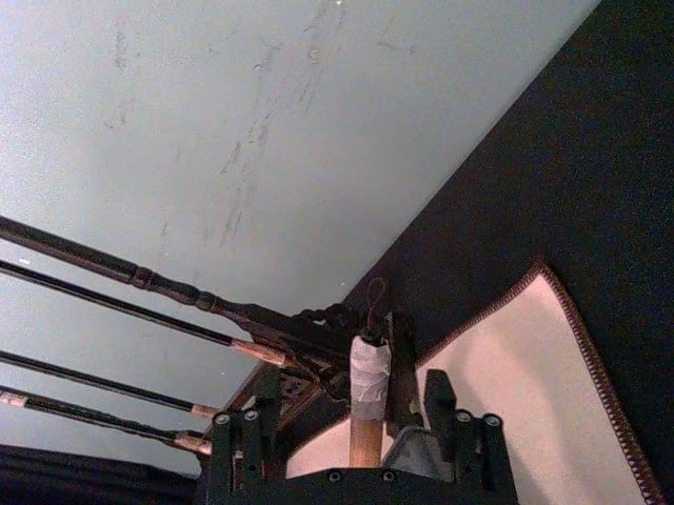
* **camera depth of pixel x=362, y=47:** 30 cm
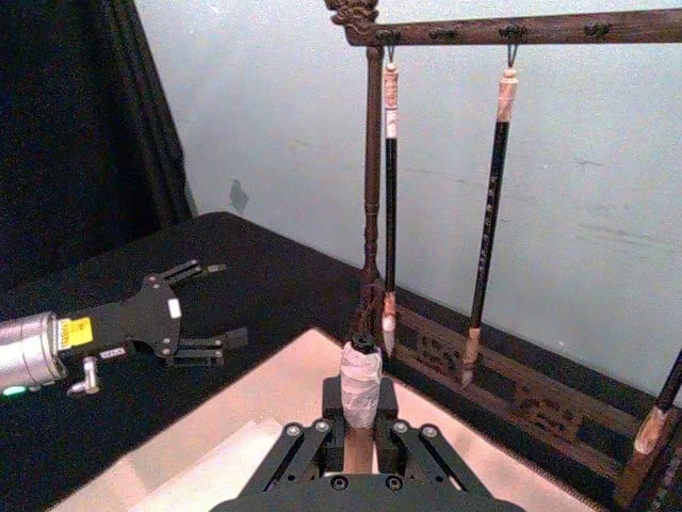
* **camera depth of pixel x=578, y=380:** 44 cm
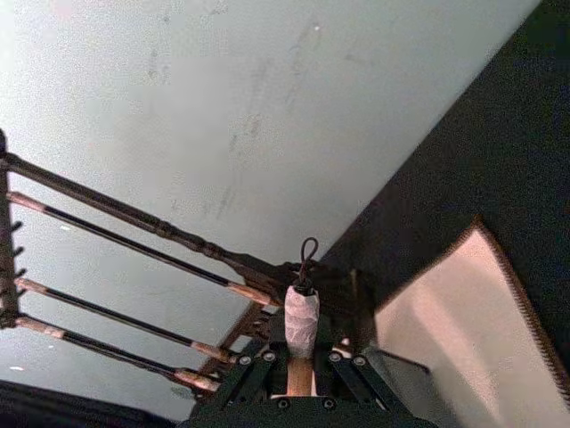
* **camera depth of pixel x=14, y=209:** 51 cm
